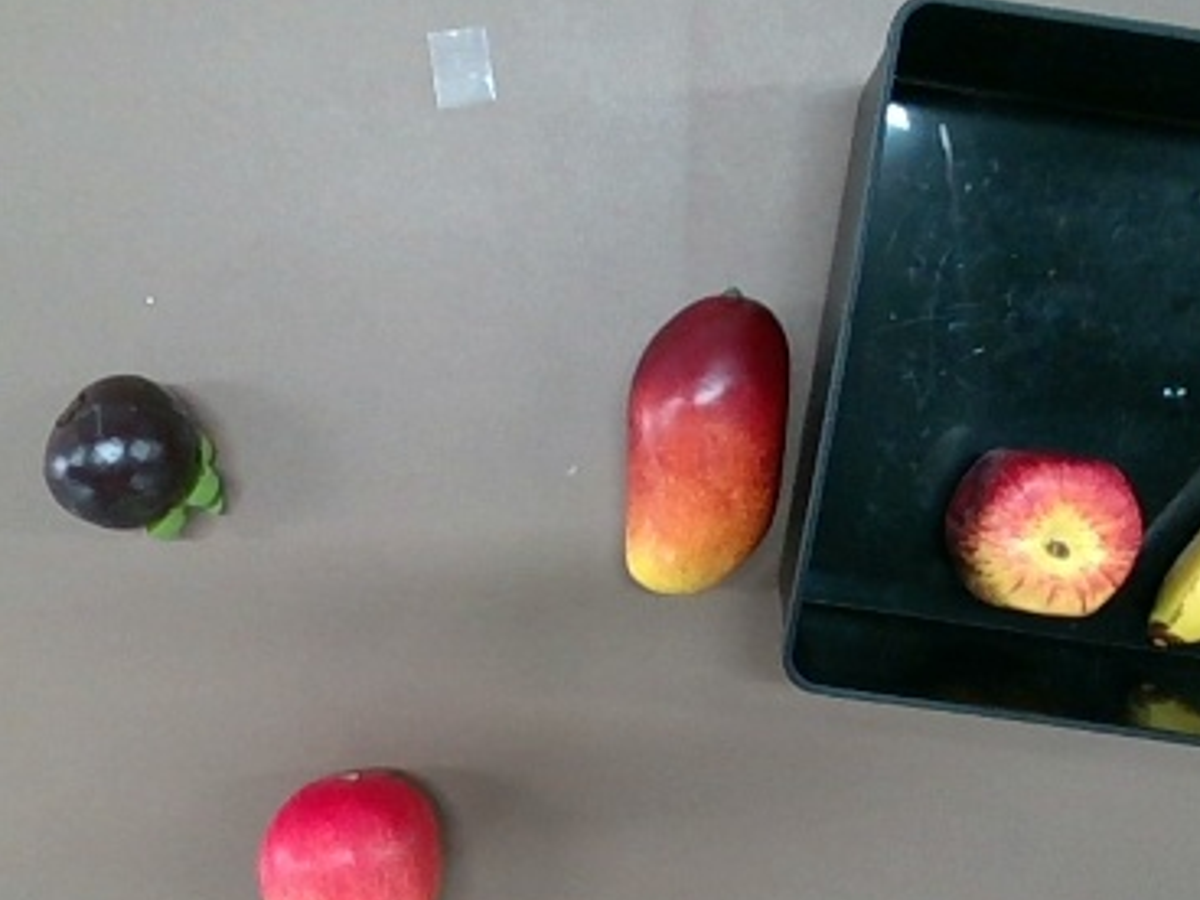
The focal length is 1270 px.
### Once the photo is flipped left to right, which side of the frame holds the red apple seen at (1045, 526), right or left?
Left

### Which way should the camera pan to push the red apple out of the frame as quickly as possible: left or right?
Left

